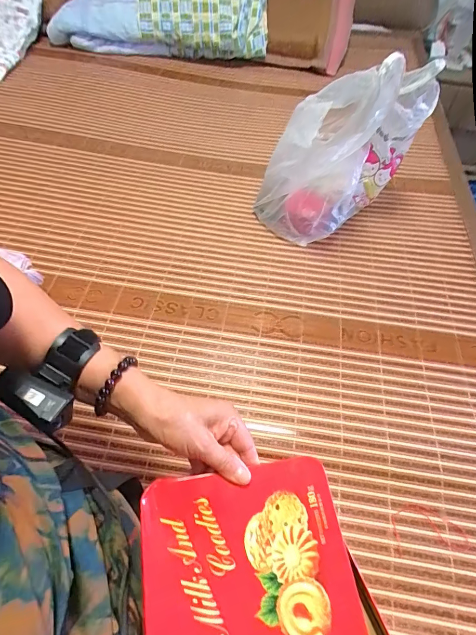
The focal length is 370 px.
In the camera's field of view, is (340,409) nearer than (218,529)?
No

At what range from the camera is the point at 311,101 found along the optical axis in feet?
2.077

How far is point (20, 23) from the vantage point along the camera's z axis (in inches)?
45.31

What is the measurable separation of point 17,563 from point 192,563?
14.8 centimetres

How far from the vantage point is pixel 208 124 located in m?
0.989

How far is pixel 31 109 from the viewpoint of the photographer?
0.969 meters

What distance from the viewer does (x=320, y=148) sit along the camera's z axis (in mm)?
549

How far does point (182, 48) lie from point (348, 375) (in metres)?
1.036

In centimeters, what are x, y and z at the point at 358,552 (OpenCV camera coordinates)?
(13.7, 26.7, 41.7)

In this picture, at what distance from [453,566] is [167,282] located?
0.545 meters

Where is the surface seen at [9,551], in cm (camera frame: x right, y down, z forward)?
(-13.9, 14.3, 22.4)

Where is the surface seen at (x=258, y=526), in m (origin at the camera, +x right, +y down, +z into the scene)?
(0.018, 0.190, 0.333)

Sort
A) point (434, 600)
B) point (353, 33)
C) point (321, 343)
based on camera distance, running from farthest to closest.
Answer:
1. point (353, 33)
2. point (321, 343)
3. point (434, 600)

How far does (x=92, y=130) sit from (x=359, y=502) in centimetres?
103.1

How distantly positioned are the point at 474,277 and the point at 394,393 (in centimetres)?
30.4

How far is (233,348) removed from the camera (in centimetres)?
56.9

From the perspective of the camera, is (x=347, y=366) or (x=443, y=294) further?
(x=443, y=294)

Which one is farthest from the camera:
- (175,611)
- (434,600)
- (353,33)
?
(353,33)

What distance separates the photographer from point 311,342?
0.575 meters

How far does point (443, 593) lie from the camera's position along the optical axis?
1.294 ft

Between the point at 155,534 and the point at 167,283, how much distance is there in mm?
402

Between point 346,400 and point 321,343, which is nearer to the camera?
point 346,400

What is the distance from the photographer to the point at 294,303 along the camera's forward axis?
61.9 centimetres
